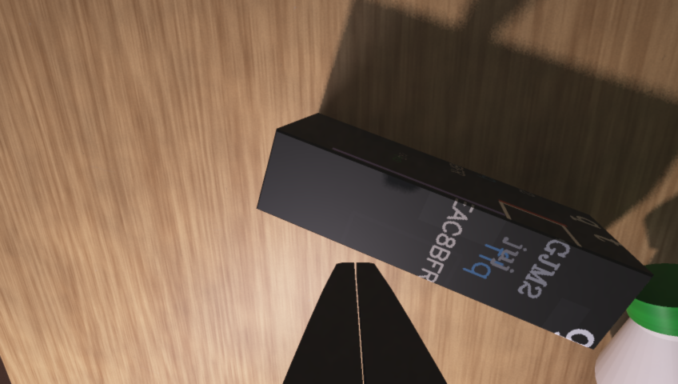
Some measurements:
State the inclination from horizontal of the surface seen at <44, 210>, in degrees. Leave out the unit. 0
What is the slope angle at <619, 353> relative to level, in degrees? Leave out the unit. 88
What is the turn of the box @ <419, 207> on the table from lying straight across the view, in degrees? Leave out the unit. 18
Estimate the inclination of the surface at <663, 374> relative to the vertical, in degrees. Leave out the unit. 42
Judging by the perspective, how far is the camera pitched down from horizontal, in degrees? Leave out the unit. 67
